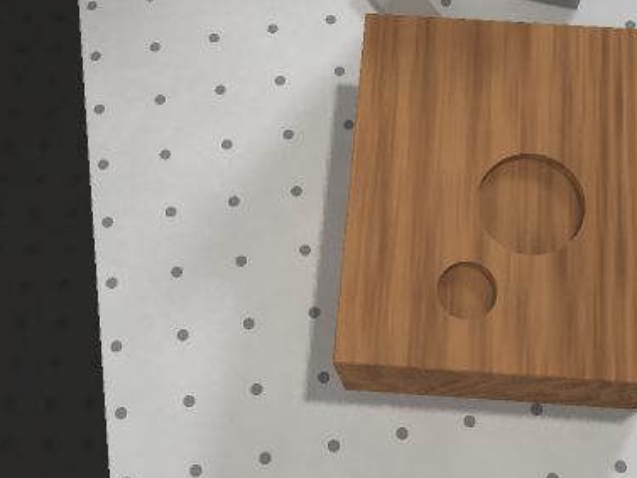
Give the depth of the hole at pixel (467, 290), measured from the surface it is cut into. 0.5cm
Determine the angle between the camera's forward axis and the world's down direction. 19 deg
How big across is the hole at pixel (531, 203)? 3.8cm
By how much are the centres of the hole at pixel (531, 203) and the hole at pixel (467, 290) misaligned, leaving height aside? 3.8cm
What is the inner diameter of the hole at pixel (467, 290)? 2.0cm
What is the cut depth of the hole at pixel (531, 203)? 0.6cm
